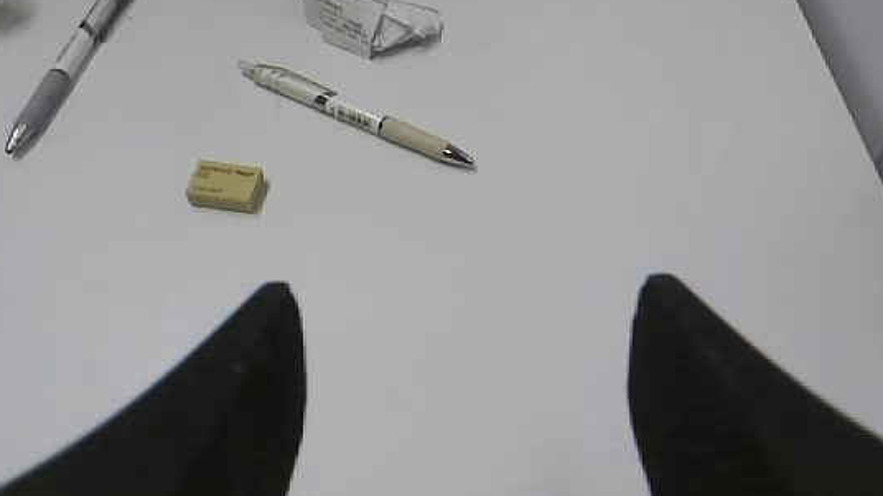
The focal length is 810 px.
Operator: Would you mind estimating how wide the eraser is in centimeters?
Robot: Edge to edge, the eraser spans 2.3 centimetres.
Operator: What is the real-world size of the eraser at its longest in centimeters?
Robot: At full length, the eraser measures close to 3.6 centimetres.
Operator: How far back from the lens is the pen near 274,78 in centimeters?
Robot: The range from the camera to the pen near 274,78 is 44.6 centimetres.
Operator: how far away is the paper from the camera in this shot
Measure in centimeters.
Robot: Along the camera's viewing axis, the paper is 46.0 centimetres out.
